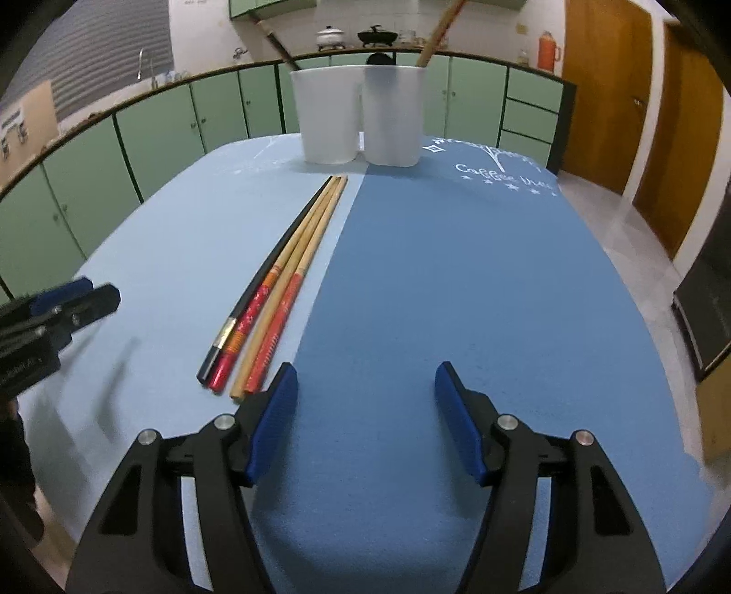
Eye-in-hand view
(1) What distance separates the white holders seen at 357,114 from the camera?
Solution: About 0.267 m.
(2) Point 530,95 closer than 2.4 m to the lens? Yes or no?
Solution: yes
